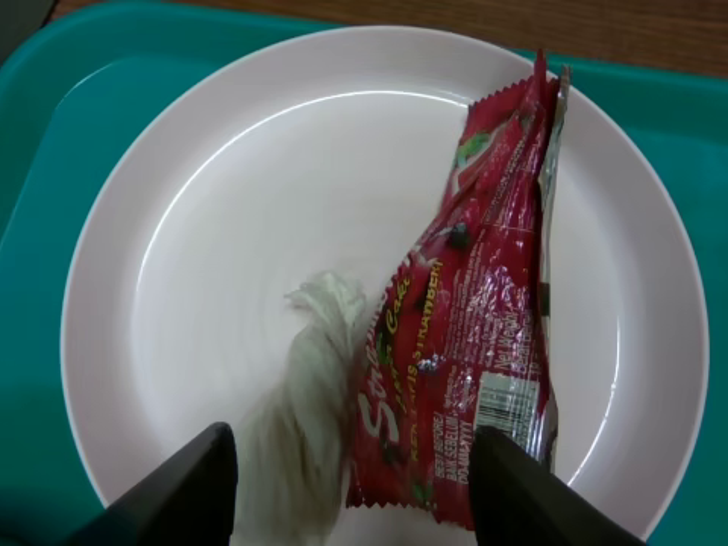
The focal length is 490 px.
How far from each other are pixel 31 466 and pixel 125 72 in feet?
0.486

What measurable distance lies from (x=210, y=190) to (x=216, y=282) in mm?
33

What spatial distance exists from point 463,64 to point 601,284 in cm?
8.5

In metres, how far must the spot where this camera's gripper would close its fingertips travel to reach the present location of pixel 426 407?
0.047

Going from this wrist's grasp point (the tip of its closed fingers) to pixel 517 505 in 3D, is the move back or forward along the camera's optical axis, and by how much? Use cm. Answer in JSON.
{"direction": "back", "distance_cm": 2.5}

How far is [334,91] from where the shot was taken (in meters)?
0.173

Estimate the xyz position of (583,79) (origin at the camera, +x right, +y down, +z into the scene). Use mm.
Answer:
(76, -68, 173)

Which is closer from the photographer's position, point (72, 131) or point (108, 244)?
point (108, 244)

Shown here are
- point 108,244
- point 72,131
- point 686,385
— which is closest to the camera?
point 686,385

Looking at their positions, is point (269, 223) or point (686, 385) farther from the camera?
point (269, 223)

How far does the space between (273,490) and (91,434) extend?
55 millimetres

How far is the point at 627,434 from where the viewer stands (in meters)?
0.139

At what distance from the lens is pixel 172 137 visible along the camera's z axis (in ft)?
0.538

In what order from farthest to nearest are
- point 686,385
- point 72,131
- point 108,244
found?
point 72,131 > point 108,244 > point 686,385

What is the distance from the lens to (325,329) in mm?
153

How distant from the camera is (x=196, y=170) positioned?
0.169 meters

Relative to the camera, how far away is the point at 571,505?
6.4 cm

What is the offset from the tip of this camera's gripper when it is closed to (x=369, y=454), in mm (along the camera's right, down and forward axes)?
(4, 11, 30)

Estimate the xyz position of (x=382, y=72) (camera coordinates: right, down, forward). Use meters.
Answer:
(0.007, -0.070, 0.171)

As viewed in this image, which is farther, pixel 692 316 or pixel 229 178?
pixel 229 178

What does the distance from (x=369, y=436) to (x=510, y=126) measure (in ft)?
0.321

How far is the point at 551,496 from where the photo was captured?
66 millimetres

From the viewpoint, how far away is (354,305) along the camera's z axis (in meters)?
0.157

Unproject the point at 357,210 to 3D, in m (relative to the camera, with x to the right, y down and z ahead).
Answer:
(-0.002, -0.022, 0.170)

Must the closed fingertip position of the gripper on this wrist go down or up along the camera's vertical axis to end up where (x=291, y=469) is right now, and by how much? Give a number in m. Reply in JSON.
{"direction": "down", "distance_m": 0.021}

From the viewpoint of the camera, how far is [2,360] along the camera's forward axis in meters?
0.165

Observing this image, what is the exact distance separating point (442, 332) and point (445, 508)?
0.155 ft
